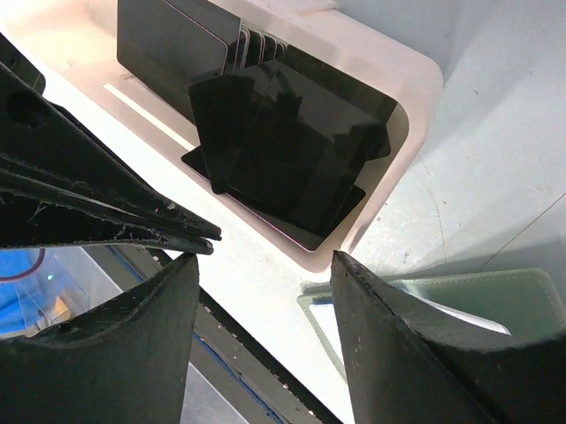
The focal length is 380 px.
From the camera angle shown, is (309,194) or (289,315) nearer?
(309,194)

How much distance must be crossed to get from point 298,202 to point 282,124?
0.037 meters

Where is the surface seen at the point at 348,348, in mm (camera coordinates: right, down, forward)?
(20, 42, 118)

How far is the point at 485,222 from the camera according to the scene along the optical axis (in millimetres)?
180

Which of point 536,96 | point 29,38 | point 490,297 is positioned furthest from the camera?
point 29,38

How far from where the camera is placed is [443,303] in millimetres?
200

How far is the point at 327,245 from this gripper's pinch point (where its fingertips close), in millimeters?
37

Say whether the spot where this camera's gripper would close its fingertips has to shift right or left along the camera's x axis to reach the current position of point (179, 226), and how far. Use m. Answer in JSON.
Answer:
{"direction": "left", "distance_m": 0.027}

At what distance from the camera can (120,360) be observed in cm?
6.7

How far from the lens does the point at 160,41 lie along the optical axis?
0.675ft

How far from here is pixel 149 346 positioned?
0.083m

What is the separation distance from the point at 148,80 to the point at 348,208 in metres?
0.144

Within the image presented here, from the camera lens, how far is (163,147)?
0.198 meters

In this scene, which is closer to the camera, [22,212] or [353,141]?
[22,212]

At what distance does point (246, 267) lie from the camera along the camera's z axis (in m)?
0.306

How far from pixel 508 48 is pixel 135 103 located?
0.184 meters

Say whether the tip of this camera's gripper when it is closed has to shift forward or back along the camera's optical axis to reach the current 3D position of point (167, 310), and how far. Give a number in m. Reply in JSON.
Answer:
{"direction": "back", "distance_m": 0.051}

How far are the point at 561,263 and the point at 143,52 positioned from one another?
0.238 m

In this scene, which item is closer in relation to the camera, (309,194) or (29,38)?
(309,194)

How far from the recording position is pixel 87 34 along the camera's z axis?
26.2cm

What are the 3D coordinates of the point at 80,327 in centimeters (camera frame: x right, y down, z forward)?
(-4.1, 2.3, 7.4)

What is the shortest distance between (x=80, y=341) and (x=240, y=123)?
0.134m

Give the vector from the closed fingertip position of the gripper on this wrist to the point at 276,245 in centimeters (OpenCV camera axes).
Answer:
(0.4, -0.2, 2.9)

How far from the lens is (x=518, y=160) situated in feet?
0.528

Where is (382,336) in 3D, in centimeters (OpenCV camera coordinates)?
(2.2, 2.7, 8.5)

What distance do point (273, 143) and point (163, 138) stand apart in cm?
6.7

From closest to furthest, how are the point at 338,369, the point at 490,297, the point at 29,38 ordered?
1. the point at 490,297
2. the point at 29,38
3. the point at 338,369
